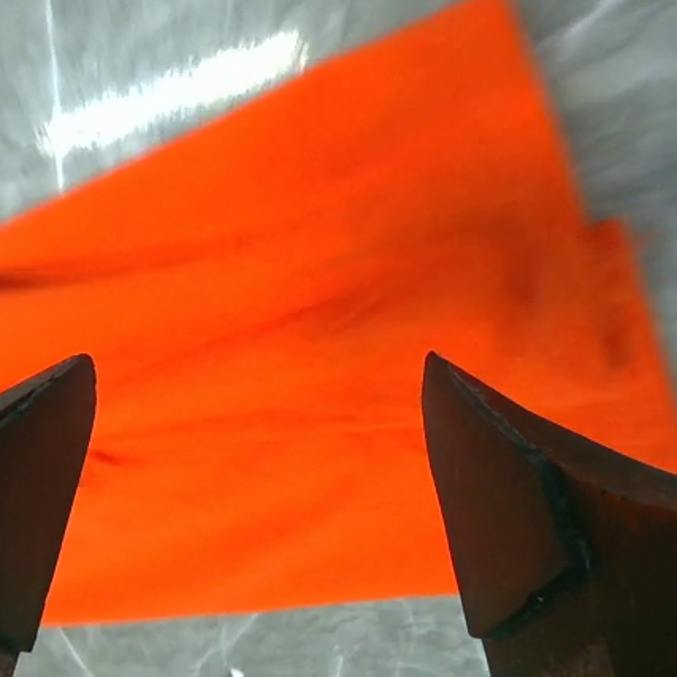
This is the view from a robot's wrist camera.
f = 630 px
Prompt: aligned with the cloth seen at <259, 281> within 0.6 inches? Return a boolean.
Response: False

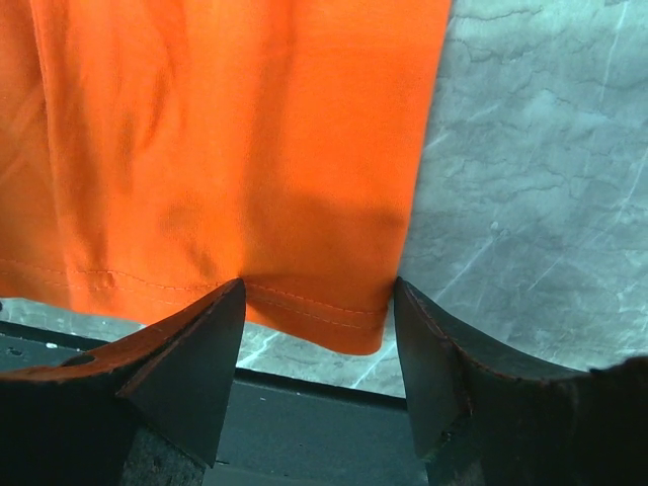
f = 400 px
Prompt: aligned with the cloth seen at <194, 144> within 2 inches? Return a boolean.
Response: False

